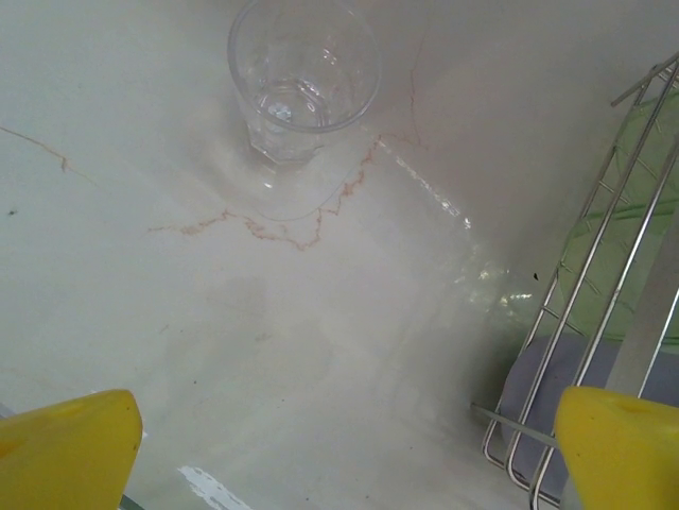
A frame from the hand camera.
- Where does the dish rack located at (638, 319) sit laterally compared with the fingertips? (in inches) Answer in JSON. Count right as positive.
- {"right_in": 4.3}
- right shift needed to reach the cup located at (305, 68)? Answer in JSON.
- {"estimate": false}
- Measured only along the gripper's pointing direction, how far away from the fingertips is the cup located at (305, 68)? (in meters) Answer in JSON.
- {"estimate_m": 0.190}
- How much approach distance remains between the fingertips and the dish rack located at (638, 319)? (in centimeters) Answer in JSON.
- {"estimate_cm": 6.0}
